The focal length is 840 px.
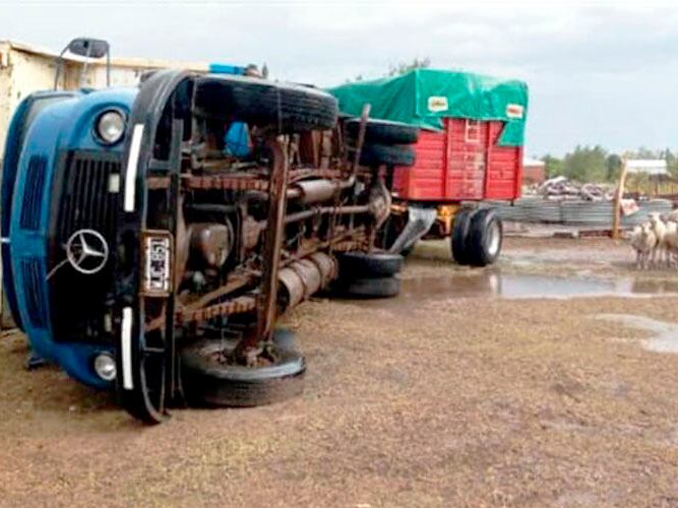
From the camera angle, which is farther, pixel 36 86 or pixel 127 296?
pixel 36 86

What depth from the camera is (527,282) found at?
1088 cm

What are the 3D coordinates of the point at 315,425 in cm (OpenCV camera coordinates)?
(-12, 90, 442)

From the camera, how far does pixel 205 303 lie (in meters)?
4.66

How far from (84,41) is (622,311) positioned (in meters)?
5.75

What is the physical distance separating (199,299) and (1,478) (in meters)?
1.42

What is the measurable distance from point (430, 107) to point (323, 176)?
5078 mm

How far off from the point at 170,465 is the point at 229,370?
945 mm

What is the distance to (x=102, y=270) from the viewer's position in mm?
4199

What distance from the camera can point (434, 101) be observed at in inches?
459

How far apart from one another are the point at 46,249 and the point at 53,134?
0.60 meters

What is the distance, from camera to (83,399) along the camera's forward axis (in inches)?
192

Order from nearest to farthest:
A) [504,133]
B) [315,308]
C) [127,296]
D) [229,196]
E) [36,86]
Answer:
[127,296] → [229,196] → [36,86] → [315,308] → [504,133]

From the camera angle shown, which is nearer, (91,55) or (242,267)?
(242,267)

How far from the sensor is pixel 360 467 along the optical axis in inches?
151

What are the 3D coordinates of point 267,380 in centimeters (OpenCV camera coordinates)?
(-40, 70, 469)

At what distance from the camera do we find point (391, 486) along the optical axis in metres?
3.64

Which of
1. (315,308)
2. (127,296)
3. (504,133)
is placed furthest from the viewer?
(504,133)

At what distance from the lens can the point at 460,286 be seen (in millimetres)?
10477

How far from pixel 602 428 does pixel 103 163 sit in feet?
9.75

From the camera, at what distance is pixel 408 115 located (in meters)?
11.7

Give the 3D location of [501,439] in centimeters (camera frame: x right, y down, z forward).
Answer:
(83, 95, 430)
